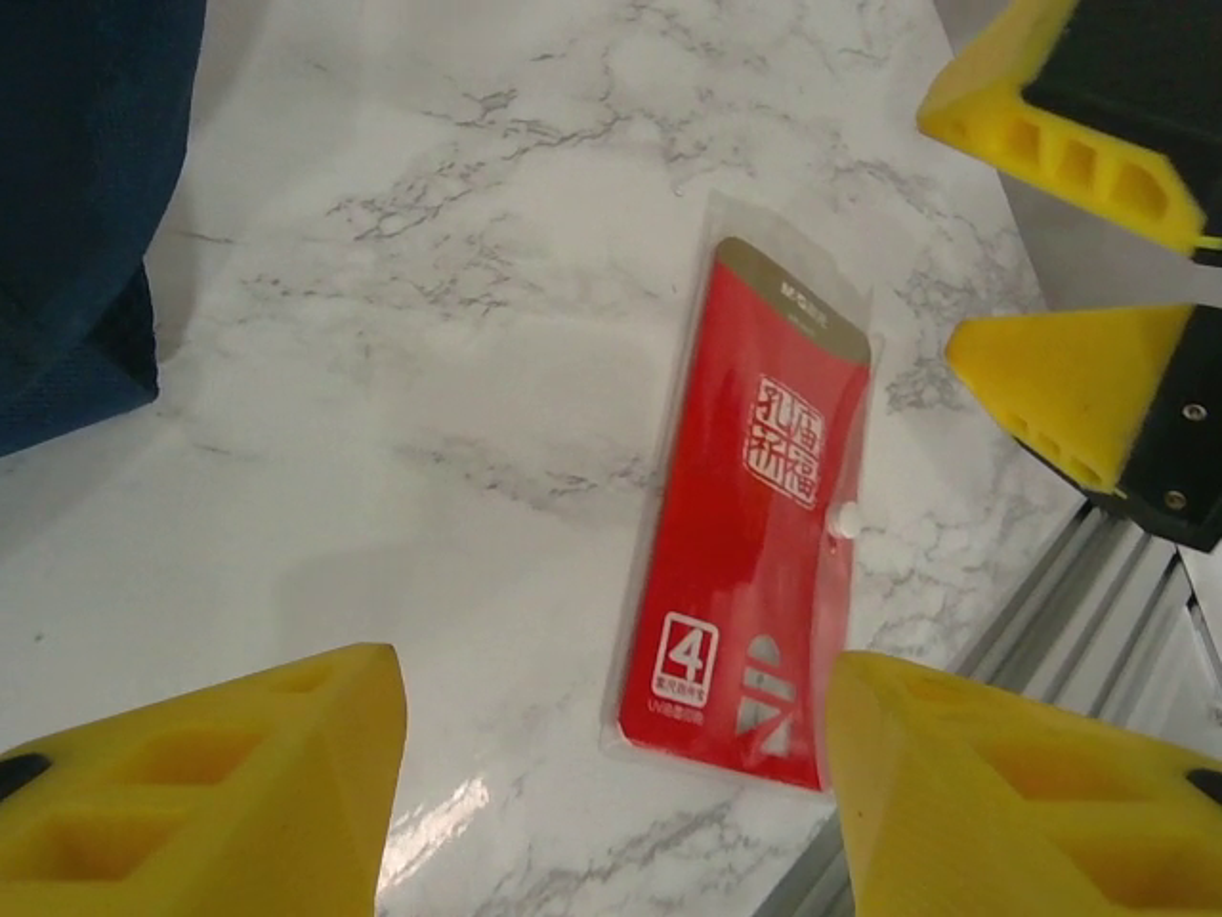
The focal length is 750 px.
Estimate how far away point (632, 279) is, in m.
0.227
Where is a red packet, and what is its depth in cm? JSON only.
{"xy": [736, 644], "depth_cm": 21.4}
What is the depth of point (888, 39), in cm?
35.3
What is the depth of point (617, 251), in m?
0.225
